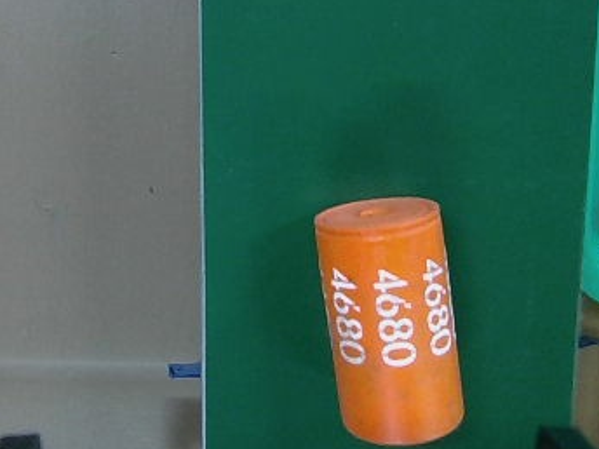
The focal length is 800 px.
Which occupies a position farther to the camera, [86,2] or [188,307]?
[188,307]

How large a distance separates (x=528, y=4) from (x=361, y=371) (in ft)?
0.480

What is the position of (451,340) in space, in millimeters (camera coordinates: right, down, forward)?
(53, 40, 292)

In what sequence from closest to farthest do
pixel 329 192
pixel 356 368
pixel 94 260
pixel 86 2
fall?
pixel 356 368 < pixel 329 192 < pixel 86 2 < pixel 94 260

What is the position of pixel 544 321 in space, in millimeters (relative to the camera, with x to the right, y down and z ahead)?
(95, 37, 326)

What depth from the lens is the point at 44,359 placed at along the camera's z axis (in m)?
0.399

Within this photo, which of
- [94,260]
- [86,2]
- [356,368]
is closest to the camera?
[356,368]

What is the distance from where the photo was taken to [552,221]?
318mm

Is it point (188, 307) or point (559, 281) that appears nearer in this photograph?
point (559, 281)

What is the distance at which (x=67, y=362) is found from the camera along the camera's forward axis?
0.400 m

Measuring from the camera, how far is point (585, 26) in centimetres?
30.1

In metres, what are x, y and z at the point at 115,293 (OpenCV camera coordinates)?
(-0.090, 0.034, 0.393)

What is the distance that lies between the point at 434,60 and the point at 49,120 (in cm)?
18.4

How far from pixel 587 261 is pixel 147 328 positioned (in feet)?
0.679

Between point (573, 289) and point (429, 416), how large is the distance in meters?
0.084

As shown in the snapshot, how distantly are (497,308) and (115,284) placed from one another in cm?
18.0

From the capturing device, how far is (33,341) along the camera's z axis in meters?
0.397

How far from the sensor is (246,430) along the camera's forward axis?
0.329 metres

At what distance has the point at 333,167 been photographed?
308 millimetres

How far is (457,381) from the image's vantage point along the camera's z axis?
295 mm

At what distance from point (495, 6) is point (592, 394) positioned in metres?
0.212

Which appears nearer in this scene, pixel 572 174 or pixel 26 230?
pixel 572 174

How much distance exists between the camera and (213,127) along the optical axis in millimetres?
301
